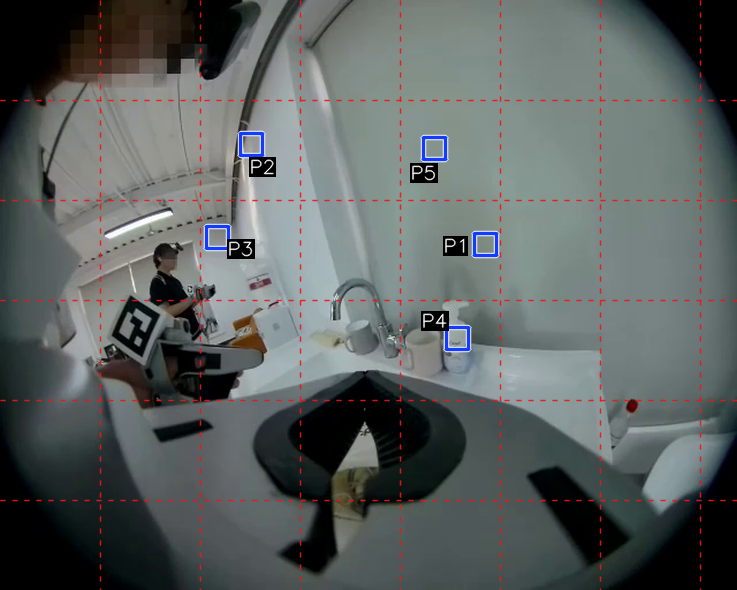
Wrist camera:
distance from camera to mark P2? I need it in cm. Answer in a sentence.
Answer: Its depth is about 111.6 cm.
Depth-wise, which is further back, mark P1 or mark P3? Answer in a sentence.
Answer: Mark P3 is more distant.
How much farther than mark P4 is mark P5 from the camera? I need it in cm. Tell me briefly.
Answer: 7.8 cm behind.
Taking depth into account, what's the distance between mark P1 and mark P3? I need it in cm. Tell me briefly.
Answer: Close to 454.8 cm.
